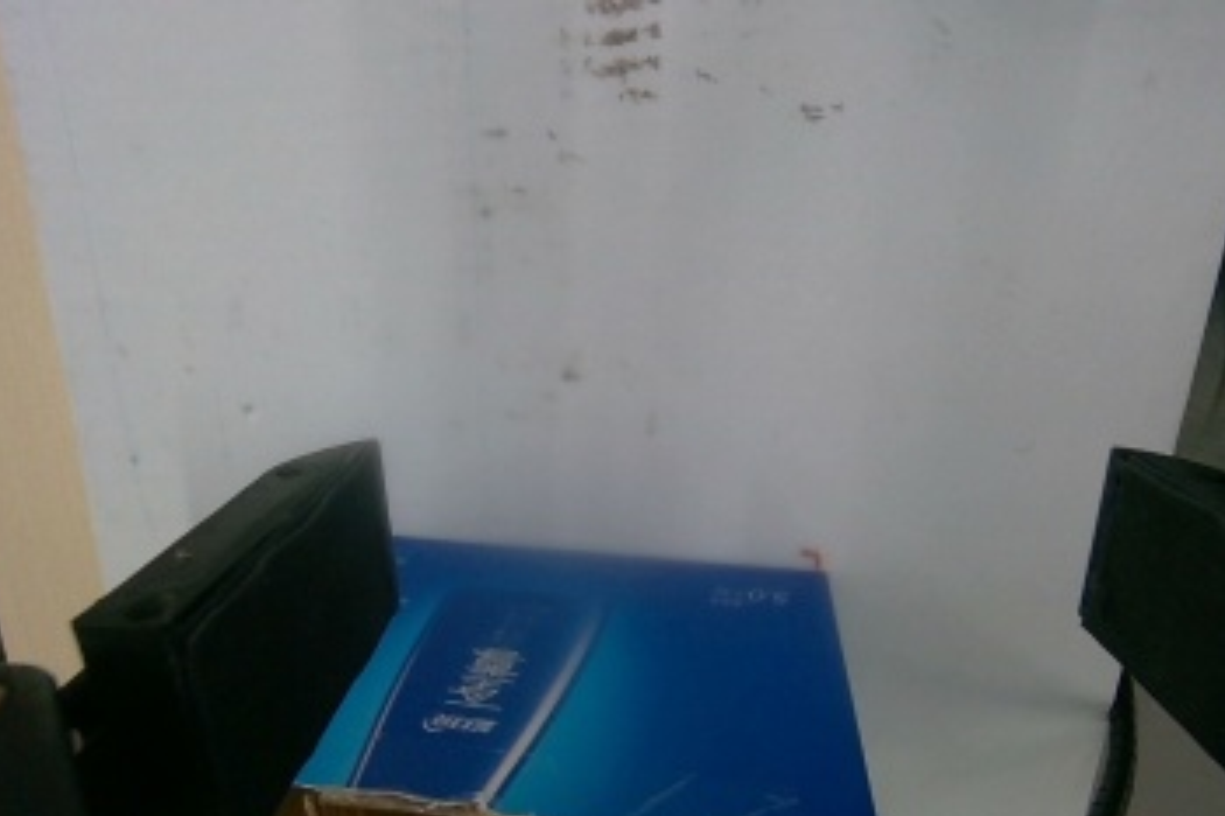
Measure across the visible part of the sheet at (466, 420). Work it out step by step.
Real span ≈ 49.7 cm
Endpoints: (78, 420), (1177, 420)
Span in pixels = 1177 - 78 = 1099 px
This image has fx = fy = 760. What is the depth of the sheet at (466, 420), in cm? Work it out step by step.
Distance from the camera = focal length · real span / span in pixels = 760 · 49.7 / 1099 = 34.4 cm
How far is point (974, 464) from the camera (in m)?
0.327
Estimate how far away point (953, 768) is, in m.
0.371
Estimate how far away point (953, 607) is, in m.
0.347
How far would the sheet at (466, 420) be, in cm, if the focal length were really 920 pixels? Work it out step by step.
Distance from the camera = focal length · real span / span in pixels = 920 · 49.7 / 1099 = 41.6 cm
